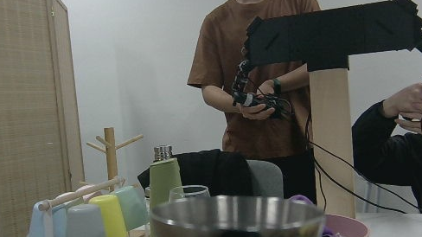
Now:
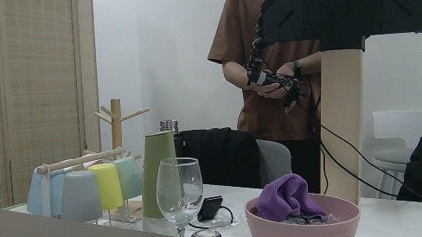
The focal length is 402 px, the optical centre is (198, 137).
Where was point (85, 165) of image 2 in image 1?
[84, 198]
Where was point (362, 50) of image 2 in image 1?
[347, 69]
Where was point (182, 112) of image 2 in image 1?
[164, 135]
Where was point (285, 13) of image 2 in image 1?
[272, 36]
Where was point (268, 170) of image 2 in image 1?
[261, 190]
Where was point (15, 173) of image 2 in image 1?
out of view
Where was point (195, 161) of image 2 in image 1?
[205, 188]
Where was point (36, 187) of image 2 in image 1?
[38, 223]
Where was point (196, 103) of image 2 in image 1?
[178, 125]
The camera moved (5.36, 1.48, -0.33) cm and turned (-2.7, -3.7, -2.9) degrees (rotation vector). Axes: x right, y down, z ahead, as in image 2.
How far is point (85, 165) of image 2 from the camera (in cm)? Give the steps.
Match in image 1: (84, 198)
Lens distortion: small
With the camera's turn undone = (84, 198) rotated by (2.7, 3.7, 2.9) degrees = (110, 173)
Shift in x = 110 - 85 = 25 px
Pixels from centre = 110 - 198 = -88 px
Depth = (focal length * move right - pixels from centre * move ahead) / shift = (402 * 5.36 - (-88) * (-0.33)) / 25 = (2154.72 - 29.04) / 25 = 2125.68 / 25 = 85.0 cm
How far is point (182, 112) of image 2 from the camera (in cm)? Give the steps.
Match in image 1: (164, 135)
Lens distortion: small
With the camera's turn undone = (164, 135) rotated by (2.7, 3.7, 2.9) degrees = (191, 115)
Shift in x = 191 - 182 = 9 px, too small to triangulate
Depth: about 264.9 cm
